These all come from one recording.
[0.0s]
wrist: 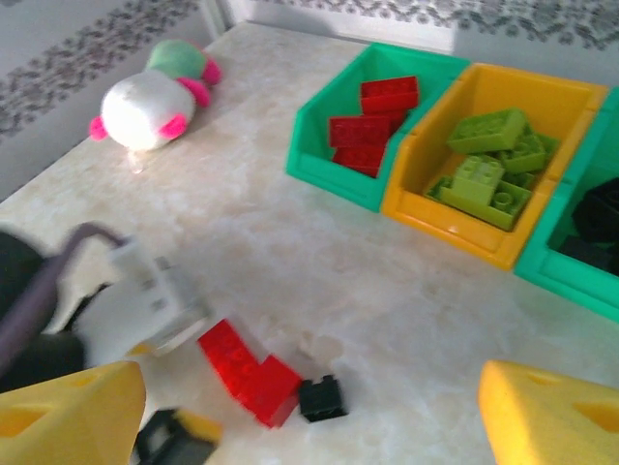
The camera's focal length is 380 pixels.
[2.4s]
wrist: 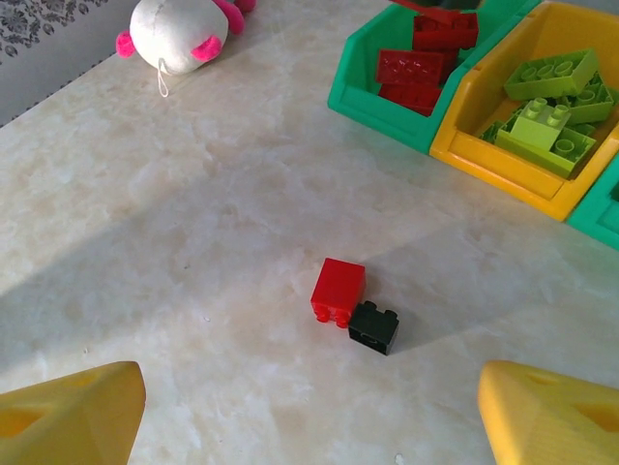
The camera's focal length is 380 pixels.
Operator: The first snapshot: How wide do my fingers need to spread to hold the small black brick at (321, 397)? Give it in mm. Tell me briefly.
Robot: roughly 31 mm
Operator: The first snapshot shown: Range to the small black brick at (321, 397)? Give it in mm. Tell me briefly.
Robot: Roughly 269 mm.
